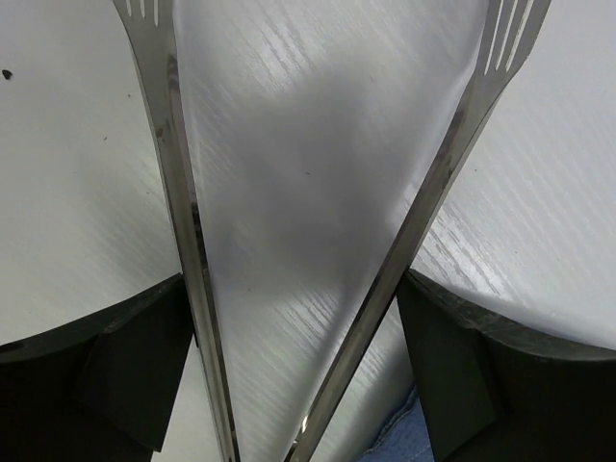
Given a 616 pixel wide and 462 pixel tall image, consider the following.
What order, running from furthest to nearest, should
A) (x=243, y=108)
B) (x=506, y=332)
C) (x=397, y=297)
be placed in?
(x=397, y=297)
(x=243, y=108)
(x=506, y=332)

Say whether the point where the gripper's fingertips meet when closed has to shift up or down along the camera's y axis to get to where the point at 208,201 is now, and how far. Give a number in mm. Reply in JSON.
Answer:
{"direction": "up", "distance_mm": 29}

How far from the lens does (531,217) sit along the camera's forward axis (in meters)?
0.142

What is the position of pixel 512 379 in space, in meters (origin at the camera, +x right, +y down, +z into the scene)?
(0.036, 0.025, 0.066)

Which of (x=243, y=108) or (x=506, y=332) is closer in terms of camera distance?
(x=506, y=332)

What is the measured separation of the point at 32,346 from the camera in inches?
3.01

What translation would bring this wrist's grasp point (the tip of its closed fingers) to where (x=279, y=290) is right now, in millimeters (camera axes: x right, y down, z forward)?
(-7, 5, 2)

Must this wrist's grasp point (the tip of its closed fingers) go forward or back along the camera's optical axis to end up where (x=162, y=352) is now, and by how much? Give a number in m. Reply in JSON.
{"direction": "back", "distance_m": 0.034}

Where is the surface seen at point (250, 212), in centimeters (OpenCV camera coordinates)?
(-2.2, -0.9, 14.1)

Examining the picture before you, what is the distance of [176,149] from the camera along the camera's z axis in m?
0.134

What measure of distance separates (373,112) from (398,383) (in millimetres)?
115

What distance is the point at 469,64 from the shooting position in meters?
0.125

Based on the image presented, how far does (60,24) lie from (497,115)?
15.0 cm

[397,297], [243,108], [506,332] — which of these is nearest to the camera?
[506,332]

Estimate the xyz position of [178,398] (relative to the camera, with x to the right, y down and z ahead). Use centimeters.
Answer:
(-6.0, 7.3, 16.8)

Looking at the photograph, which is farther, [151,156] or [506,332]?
[151,156]

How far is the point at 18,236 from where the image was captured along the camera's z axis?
0.473 ft

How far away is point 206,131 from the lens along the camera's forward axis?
0.132 meters

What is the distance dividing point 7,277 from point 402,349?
0.165 metres

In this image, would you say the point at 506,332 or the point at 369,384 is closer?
the point at 506,332

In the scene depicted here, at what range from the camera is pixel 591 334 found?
0.518 ft

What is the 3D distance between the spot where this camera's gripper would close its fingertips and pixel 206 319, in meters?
0.041

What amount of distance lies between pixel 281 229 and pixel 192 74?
6.2 centimetres

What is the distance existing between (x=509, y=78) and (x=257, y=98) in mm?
86

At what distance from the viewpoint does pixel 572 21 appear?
122 millimetres

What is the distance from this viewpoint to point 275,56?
0.125m

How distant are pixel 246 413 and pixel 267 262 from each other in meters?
0.075
